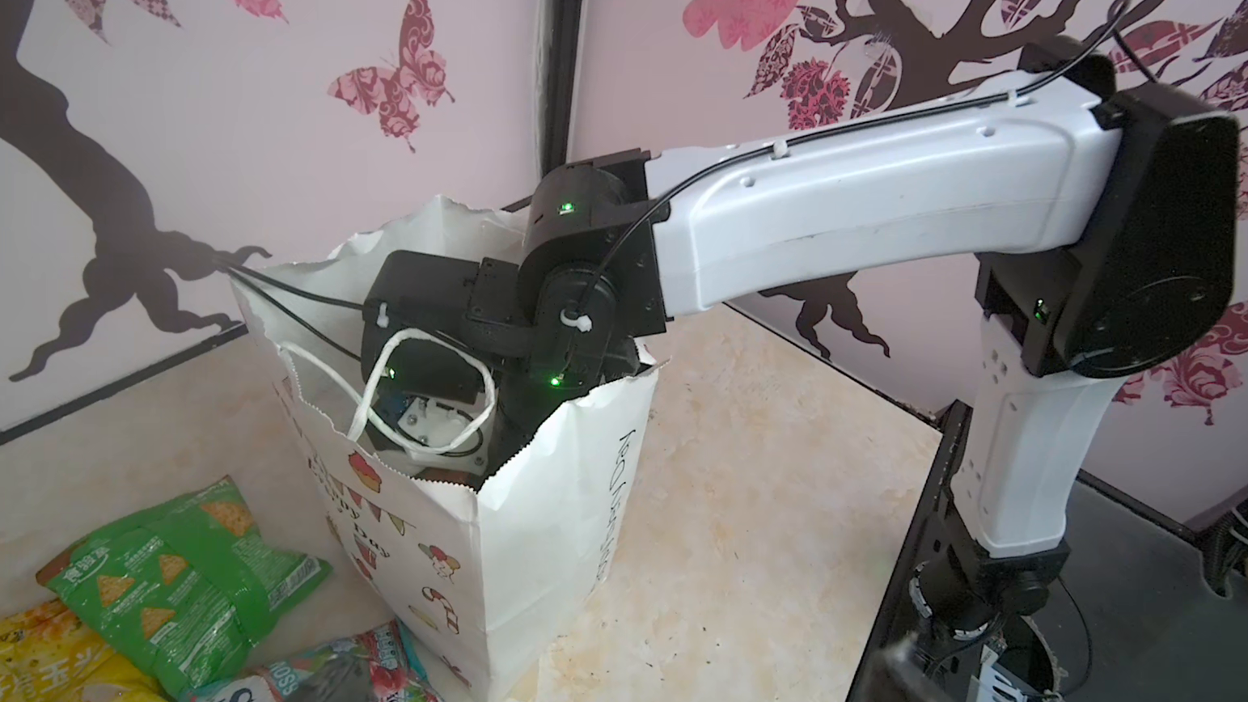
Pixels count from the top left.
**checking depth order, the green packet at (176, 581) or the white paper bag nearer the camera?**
It's the white paper bag.

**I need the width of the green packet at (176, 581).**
My estimate is 5 in.

